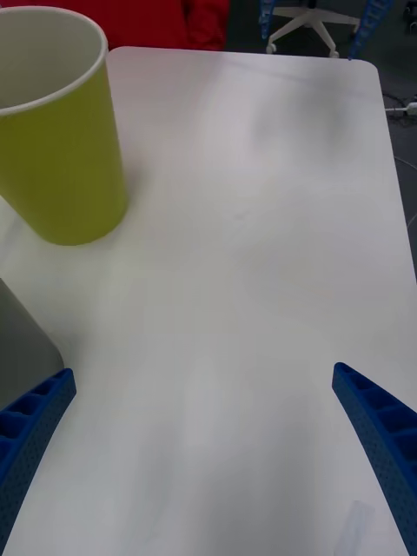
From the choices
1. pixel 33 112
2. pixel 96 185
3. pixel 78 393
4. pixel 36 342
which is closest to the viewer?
pixel 33 112

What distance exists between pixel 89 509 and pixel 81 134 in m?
0.39

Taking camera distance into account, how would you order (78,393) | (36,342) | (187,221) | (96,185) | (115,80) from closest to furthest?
(36,342)
(78,393)
(96,185)
(187,221)
(115,80)

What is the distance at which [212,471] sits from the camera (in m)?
0.36

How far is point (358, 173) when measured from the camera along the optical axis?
570mm

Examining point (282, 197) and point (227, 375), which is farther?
point (282, 197)

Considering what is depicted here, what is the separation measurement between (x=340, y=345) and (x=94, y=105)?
392 millimetres

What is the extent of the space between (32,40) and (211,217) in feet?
1.05

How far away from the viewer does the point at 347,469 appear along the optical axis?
357 millimetres

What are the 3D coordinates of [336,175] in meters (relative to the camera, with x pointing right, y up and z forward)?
(0.216, 0.175, 0.568)

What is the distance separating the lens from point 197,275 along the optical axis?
1.558ft

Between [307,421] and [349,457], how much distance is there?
54 millimetres

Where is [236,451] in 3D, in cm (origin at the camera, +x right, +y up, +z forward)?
(3.2, -18.5, 36.7)

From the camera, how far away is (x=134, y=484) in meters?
0.35

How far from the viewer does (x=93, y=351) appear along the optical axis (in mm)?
423

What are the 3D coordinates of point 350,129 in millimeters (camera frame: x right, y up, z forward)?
(263, 276, 623)

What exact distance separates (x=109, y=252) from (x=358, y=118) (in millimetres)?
523

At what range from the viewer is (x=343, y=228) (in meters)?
0.51

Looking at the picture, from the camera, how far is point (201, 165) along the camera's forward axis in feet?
1.91

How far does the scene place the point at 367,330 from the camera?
1.420ft

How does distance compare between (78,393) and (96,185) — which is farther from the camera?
(96,185)

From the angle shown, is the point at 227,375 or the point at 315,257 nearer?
the point at 227,375

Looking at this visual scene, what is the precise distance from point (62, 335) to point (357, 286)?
0.40m
